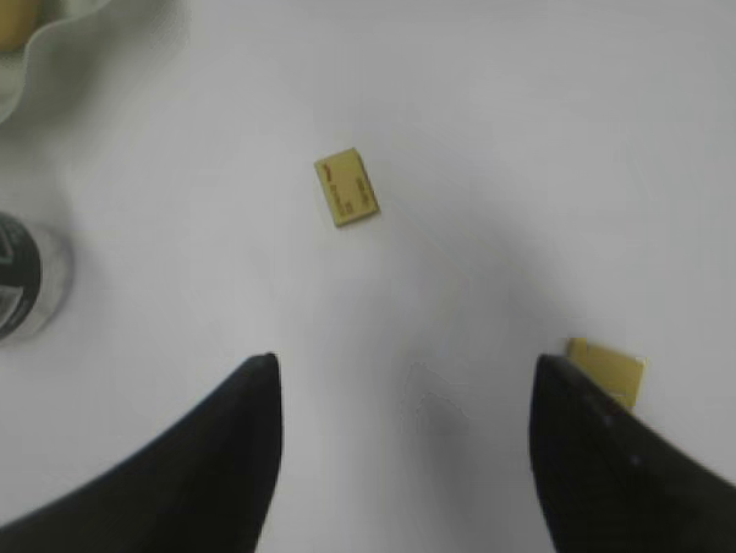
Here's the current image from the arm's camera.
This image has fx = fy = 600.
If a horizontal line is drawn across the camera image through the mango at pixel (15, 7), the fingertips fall below it.
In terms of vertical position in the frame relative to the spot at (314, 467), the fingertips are further up.
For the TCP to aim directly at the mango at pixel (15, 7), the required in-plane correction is 174 mm to the left and 71 mm up.
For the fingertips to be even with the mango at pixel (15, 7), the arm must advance 192 mm.
